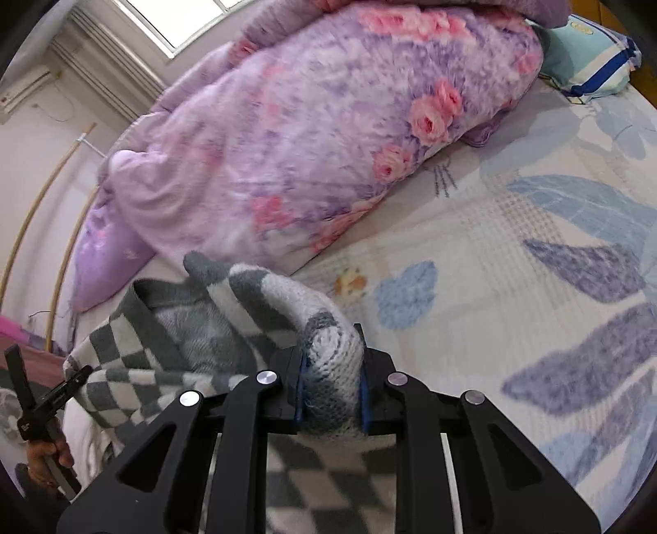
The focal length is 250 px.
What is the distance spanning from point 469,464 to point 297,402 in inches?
2.17

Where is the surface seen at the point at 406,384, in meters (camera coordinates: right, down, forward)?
(0.025, 0.038, 0.073)

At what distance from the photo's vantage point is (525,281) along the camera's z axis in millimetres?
161

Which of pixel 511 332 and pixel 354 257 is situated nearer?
pixel 511 332

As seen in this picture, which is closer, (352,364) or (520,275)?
(352,364)

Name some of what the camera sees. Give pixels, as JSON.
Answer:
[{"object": "striped pillow", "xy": [586, 62]}, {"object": "cardigan", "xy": [185, 341]}]

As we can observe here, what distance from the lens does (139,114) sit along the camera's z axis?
5.979 ft

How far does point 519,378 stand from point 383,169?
0.197 metres

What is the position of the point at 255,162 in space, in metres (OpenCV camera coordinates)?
(-0.071, -0.105, 0.227)

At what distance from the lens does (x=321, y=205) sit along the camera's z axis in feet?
0.666

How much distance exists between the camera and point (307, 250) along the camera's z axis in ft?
0.745

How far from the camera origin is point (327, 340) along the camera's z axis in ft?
0.306

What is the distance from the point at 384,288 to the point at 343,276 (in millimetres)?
41

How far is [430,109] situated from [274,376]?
205mm

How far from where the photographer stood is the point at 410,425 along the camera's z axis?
0.055m

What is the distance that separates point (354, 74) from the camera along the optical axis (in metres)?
0.167

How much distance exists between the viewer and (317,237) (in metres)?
0.219
